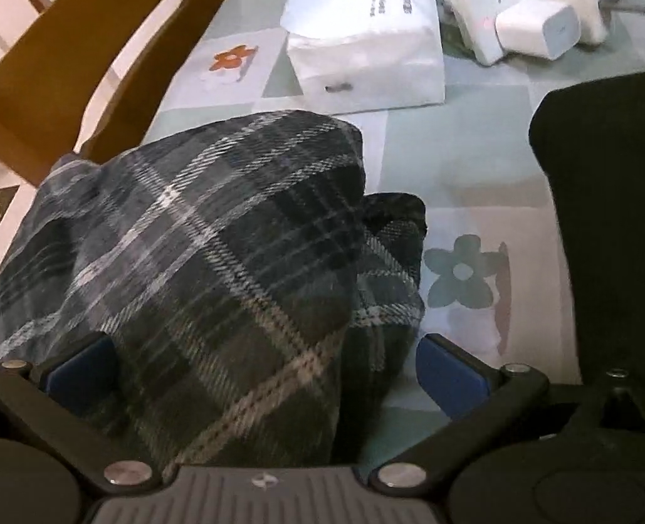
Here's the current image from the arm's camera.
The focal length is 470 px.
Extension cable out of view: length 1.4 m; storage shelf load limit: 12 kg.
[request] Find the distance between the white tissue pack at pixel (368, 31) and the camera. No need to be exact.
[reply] 24 centimetres
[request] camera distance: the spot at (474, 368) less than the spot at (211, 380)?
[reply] yes
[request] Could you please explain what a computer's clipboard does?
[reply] It temporarily holds copied or cut content so that it can be pasted elsewhere.
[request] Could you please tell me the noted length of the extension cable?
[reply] The extension cable's noted length is 1.4 m.
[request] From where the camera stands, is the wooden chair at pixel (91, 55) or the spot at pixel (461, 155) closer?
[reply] the spot at pixel (461, 155)
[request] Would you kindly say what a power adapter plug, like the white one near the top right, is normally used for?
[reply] It is normally used to supply power to or charge an electronic device from a mains socket.
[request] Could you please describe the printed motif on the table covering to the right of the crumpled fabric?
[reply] It is a simple grey-green flower with rounded petals and a pale centre.
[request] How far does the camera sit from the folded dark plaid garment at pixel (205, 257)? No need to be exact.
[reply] 15 centimetres
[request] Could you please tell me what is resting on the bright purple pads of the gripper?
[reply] The gripper's pads are actually dark blue rather than purple.
